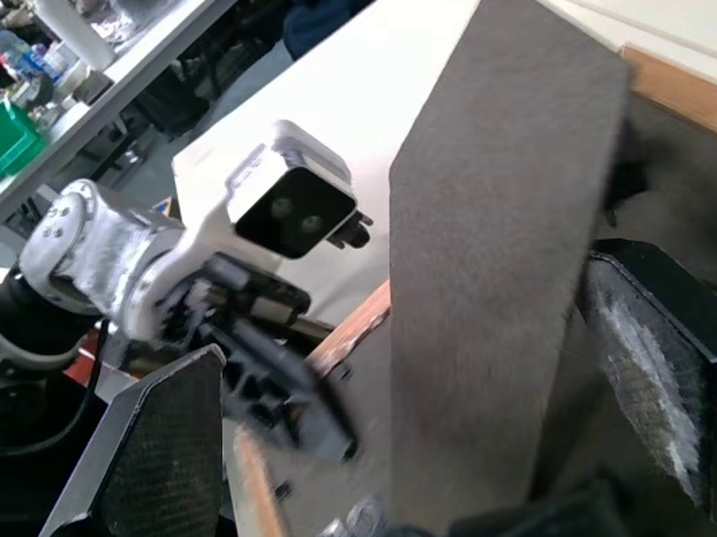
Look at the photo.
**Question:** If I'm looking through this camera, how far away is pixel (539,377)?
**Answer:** 0.102 m

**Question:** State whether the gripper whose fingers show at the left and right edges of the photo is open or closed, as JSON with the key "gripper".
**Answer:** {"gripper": "open"}

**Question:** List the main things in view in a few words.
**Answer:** Robot arm with camera, grey panel, black gripper fingers, wooden edging, white table, green bin

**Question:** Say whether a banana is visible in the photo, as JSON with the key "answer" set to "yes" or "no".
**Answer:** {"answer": "no"}

